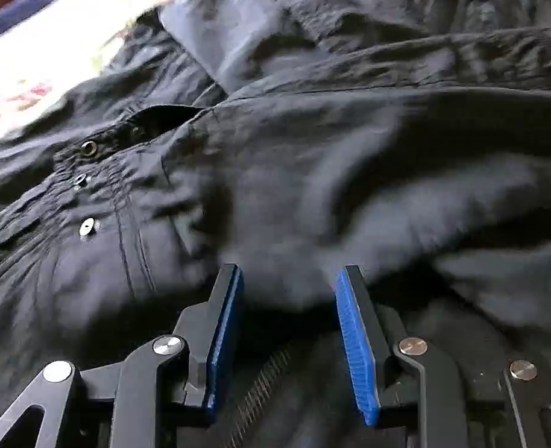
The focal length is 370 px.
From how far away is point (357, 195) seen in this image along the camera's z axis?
0.17m

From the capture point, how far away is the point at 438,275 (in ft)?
0.53

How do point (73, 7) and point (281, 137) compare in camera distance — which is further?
point (73, 7)

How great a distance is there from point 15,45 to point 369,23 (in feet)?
1.51

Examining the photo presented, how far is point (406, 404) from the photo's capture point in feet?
0.22

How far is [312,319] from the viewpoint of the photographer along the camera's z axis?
6.10 inches

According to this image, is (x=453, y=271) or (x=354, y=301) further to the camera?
(x=453, y=271)

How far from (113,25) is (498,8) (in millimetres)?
432

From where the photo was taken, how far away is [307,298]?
152 mm

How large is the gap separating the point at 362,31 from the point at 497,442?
0.956ft

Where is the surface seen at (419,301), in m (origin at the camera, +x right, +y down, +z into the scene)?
(0.063, 0.035, 0.161)

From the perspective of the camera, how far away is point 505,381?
0.216 ft

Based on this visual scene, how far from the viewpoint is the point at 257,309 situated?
0.15 meters

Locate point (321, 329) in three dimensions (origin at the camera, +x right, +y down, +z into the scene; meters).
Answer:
(0.019, 0.044, 0.158)

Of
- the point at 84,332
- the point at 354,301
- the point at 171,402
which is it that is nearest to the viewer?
the point at 171,402

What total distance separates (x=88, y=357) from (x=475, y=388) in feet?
0.48

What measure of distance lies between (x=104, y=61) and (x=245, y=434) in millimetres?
346

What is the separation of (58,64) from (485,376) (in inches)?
17.33

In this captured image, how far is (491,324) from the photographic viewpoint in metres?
0.15

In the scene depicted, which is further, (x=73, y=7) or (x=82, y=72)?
(x=73, y=7)

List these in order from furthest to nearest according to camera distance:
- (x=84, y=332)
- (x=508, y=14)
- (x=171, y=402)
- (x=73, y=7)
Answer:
(x=73, y=7) > (x=508, y=14) > (x=84, y=332) > (x=171, y=402)

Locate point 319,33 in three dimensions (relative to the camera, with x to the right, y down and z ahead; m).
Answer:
(0.033, -0.147, 0.276)

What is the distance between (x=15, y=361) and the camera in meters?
0.14
